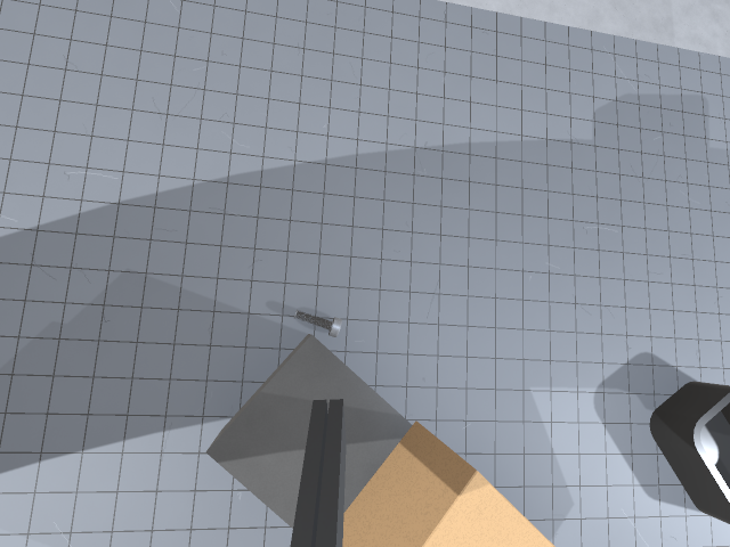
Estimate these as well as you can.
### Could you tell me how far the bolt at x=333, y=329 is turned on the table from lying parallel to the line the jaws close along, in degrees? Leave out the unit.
20

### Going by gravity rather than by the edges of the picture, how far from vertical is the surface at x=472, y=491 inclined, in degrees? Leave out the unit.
63

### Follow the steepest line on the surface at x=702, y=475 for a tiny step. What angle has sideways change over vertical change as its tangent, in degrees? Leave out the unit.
0

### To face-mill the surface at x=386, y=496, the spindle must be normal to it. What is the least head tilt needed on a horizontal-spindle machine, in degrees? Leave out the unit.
27

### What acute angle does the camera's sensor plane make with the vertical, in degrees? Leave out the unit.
77

